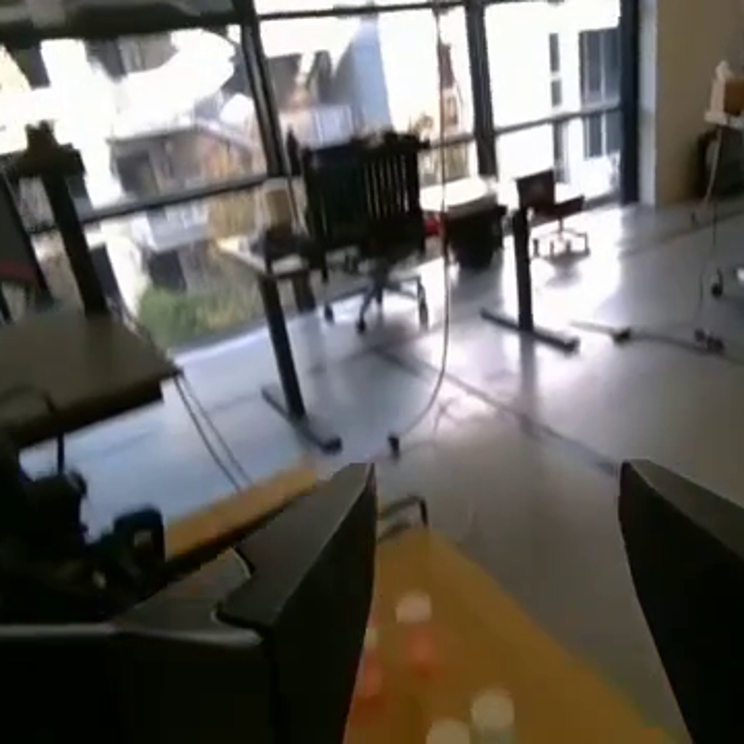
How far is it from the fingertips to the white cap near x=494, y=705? About 0.438m.
